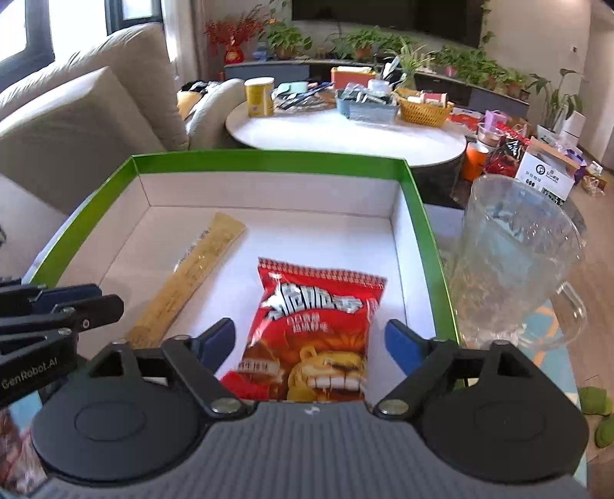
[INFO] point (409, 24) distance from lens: 1.6 m
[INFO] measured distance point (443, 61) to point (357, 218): 2.3 m
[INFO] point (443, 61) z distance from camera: 1.7 m
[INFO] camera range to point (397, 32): 1.6 m
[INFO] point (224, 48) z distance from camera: 1.8 m
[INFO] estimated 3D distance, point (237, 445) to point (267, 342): 0.1 m
